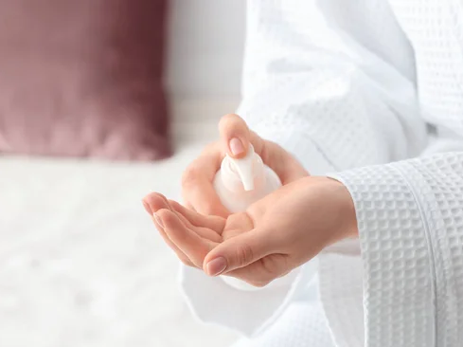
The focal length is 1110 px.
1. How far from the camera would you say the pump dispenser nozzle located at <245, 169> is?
91.7 centimeters.
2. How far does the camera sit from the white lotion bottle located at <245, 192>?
93.6 centimeters.
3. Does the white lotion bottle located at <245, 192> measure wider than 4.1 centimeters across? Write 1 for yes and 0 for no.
1
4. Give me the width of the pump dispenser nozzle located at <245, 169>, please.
1.5 centimeters.
